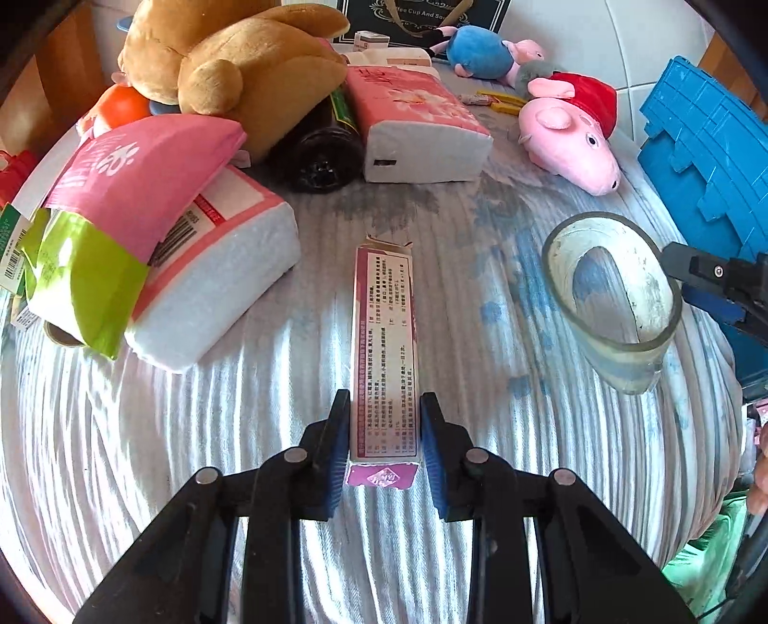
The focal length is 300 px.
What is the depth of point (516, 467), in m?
0.120
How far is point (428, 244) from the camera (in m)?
0.161
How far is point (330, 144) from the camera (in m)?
0.148
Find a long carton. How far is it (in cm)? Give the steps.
Pixel: (385, 346)
Endpoints: (353, 350), (415, 350)
Size in pixels = 415 − 353 = 62 px
Actual size ≈ 2.5 cm
Depth = focal length × actual size / size in pixels = 300 × 2.5 / 62 = 12.1 cm
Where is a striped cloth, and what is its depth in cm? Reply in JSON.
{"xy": [144, 456], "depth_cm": 9.5}
